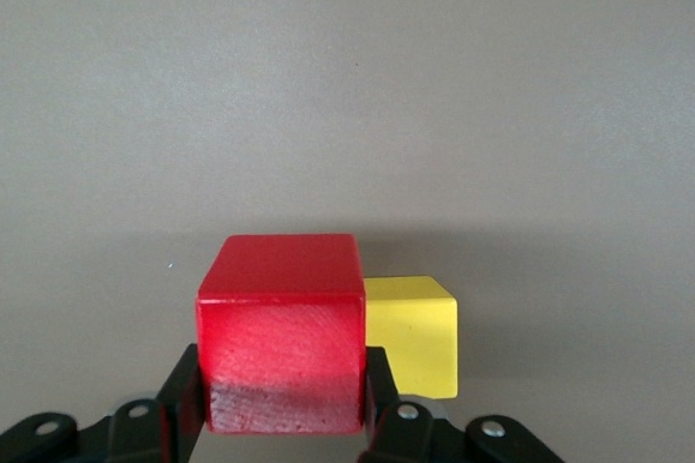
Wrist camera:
How wide is the red block where the fingers would close on it (m)?
0.05 m

Along the viewing direction, how far away is the red block (m)?
0.13 m

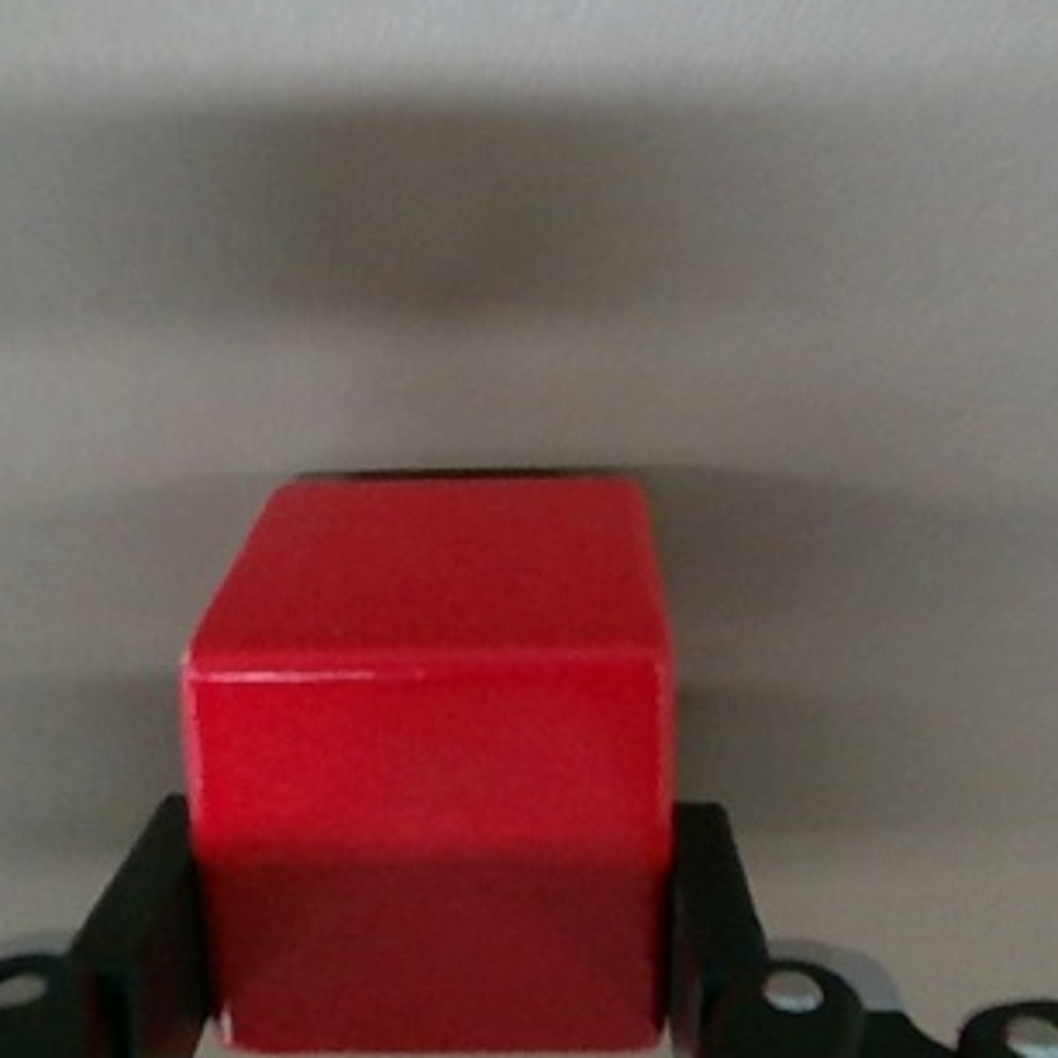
Along the viewing direction, how far away is the red block (m)?
0.13 m

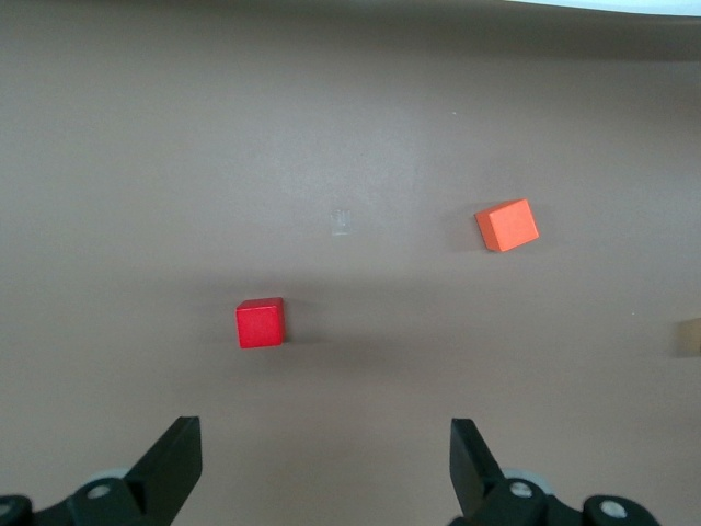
Along the viewing direction, how far away is the orange cube (m)?
0.50 m

